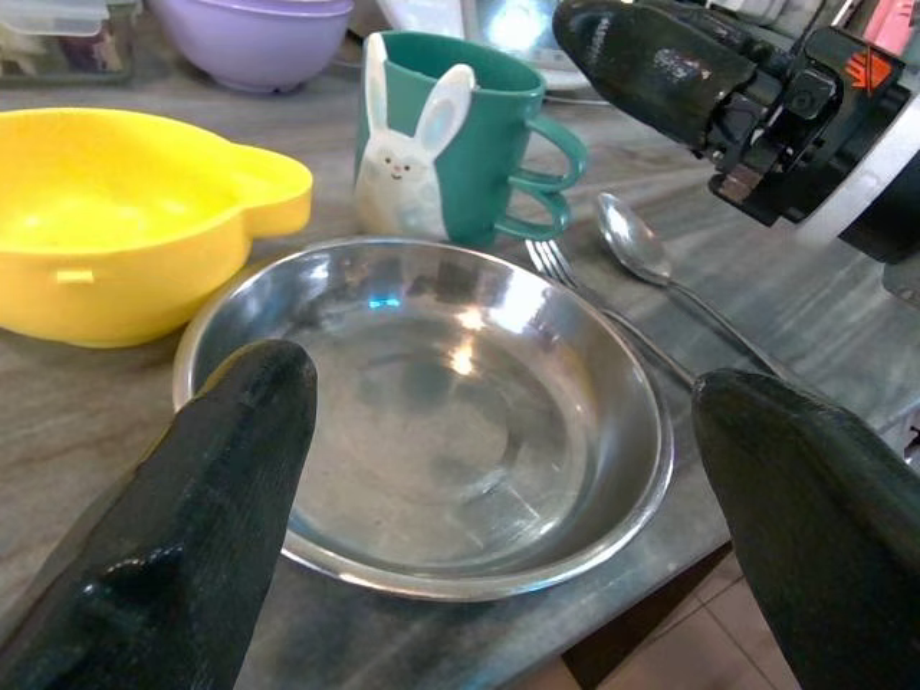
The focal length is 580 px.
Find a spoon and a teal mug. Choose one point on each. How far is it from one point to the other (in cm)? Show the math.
Spoon: pixel (634, 243), depth ≈ 32.8 cm
Teal mug: pixel (452, 115), depth ≈ 22.8 cm
Offset in the image plane ≈ 10.6 cm
Depth offset = 32.8 - 22.8 = 10.0 cm
Total distance = √(offset in the image plane² + depth offset²) = √(10.6² + 10.0²) = 14.6 cm
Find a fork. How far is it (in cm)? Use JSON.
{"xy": [548, 258], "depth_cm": 31.5}
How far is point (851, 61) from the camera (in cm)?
16.6
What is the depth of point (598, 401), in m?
0.219
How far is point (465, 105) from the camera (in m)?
0.225
